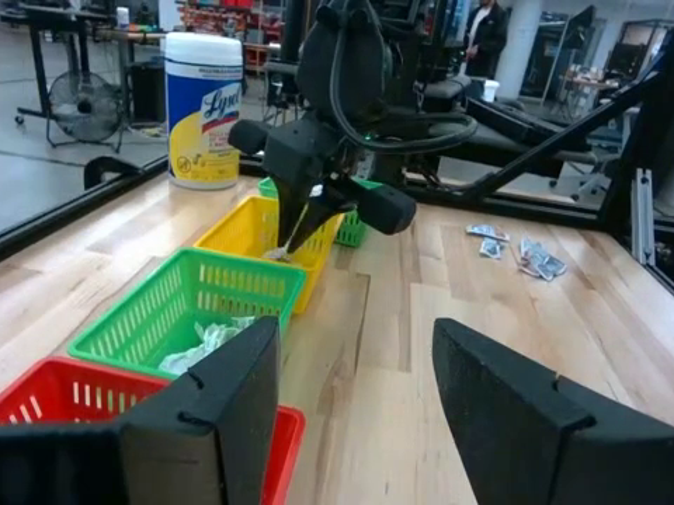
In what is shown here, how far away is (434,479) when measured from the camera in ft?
0.98

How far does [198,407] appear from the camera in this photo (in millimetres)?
62

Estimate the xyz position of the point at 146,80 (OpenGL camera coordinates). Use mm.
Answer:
(-1416, 1277, -3315)

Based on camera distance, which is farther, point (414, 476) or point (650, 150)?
point (650, 150)

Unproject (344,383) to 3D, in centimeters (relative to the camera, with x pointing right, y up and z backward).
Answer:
(0.6, -10.7, -36.9)

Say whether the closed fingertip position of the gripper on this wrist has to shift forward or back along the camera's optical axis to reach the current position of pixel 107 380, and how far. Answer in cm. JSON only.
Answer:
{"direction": "forward", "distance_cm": 15.4}

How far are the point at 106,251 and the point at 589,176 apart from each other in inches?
30.63

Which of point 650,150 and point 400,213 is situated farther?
point 650,150

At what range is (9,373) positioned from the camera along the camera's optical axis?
32.3 centimetres

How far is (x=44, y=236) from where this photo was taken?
1.680 ft

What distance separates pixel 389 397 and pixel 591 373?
0.662 ft

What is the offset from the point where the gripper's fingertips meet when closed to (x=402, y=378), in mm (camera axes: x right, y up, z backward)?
(49, -86, -274)

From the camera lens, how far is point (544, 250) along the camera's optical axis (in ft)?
2.15

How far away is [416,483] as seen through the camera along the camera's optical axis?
294 millimetres

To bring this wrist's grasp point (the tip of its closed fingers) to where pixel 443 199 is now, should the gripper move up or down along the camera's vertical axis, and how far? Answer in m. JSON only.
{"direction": "up", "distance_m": 0.110}

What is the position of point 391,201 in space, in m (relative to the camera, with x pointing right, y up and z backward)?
(0.045, 0.043, -0.387)

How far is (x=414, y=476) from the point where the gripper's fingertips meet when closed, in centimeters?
23.3

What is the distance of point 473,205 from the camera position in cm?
78.9

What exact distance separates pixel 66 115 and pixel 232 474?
3.69 m

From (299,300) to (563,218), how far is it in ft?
1.80

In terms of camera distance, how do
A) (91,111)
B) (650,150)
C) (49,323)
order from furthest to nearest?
(91,111), (650,150), (49,323)

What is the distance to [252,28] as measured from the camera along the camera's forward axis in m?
2.95

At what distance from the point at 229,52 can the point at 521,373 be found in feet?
2.24

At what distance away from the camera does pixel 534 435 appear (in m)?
0.07

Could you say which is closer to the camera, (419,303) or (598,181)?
(419,303)

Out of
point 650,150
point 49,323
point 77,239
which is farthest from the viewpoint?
point 650,150

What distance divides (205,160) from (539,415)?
0.70 m
